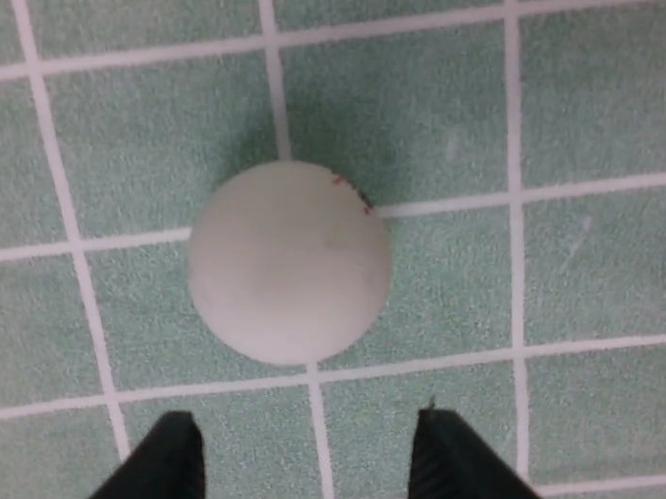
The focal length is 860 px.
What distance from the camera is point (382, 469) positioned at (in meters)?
0.213

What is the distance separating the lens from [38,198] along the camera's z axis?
0.182m

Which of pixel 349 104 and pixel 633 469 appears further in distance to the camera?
pixel 633 469

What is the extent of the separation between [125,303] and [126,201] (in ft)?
0.079

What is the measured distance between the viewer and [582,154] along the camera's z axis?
0.188 m

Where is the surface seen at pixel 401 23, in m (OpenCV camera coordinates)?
(0.014, -0.046, 0.175)

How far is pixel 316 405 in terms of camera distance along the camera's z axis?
0.205 meters

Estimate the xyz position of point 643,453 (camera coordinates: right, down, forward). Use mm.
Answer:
(76, 50, 216)

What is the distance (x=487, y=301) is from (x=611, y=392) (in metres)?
0.040

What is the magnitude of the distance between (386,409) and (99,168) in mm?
87

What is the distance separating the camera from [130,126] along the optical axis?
17.8 cm

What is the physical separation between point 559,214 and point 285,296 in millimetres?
70

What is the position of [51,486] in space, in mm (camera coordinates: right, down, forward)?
(-69, 58, 207)

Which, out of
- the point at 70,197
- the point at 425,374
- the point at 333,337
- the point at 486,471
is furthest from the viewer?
the point at 425,374

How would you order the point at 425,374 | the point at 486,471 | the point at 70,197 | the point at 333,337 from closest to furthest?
the point at 486,471 → the point at 333,337 → the point at 70,197 → the point at 425,374

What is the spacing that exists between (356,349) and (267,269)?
0.050 meters

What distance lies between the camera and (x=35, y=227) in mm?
184

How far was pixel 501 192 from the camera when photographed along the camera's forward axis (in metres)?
0.189

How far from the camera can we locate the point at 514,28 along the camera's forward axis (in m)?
0.177

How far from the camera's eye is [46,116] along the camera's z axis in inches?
6.92

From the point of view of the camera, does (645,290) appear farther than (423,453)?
Yes

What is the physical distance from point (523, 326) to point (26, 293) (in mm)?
113

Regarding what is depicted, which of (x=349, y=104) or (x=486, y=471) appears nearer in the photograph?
(x=486, y=471)
